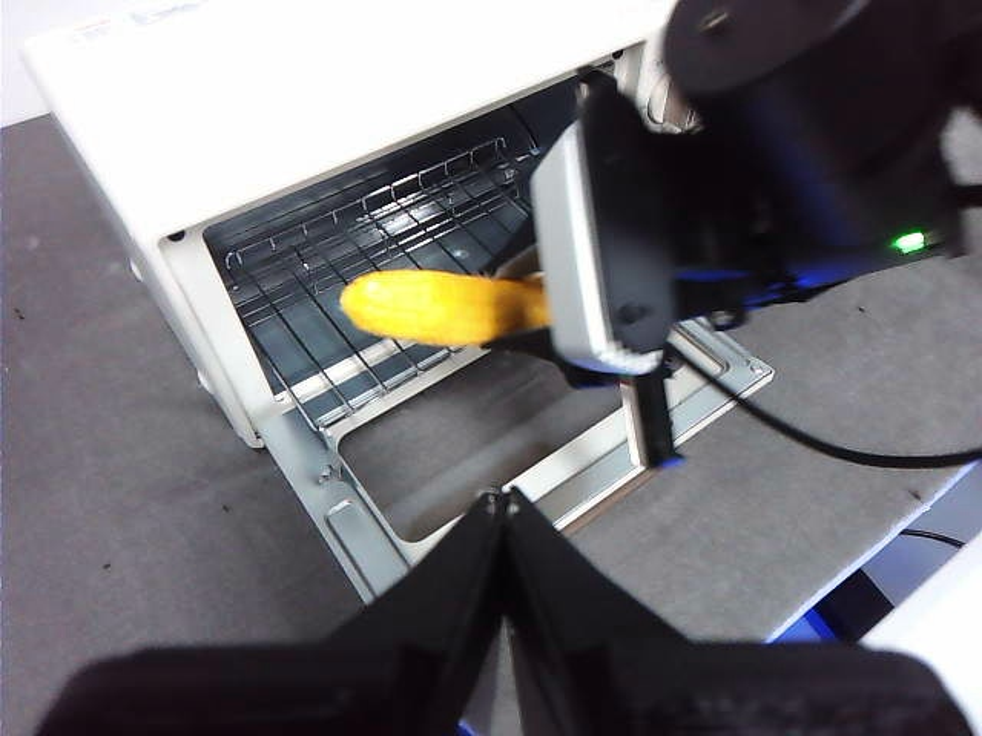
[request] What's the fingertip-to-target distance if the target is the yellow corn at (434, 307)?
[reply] 15.8 centimetres
